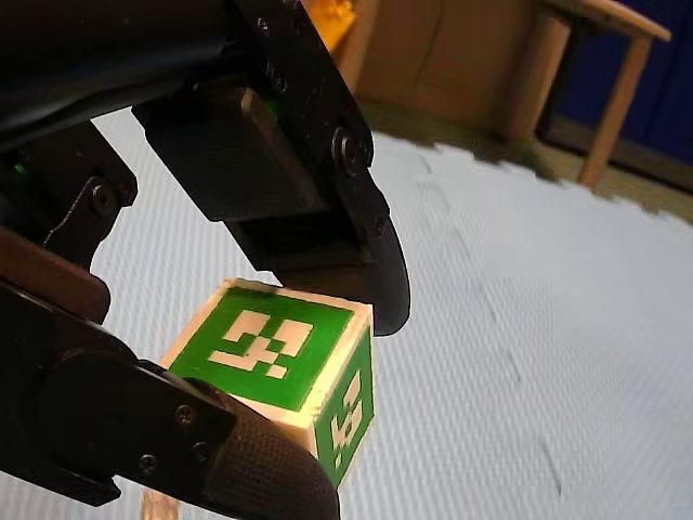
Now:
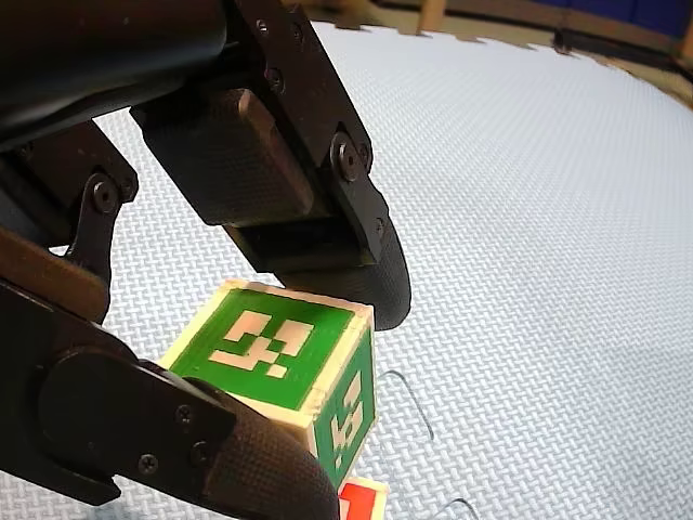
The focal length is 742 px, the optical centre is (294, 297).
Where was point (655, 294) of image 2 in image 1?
out of view
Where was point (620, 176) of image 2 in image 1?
out of view
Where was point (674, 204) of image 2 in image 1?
out of view
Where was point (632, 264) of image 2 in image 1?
out of view
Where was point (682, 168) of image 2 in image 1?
out of view
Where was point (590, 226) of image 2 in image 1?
out of view
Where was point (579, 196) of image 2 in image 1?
out of view
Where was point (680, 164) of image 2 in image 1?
out of view
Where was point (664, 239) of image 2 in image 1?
out of view
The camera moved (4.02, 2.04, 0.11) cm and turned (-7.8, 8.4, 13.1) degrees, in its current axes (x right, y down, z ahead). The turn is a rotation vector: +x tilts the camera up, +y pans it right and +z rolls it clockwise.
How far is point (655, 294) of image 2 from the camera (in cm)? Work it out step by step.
In image 1: out of view, so can't triangulate
Estimated depth ≈ 29.9 cm
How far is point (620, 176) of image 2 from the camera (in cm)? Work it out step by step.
In image 1: out of view, so can't triangulate
Estimated depth ≈ 39.5 cm
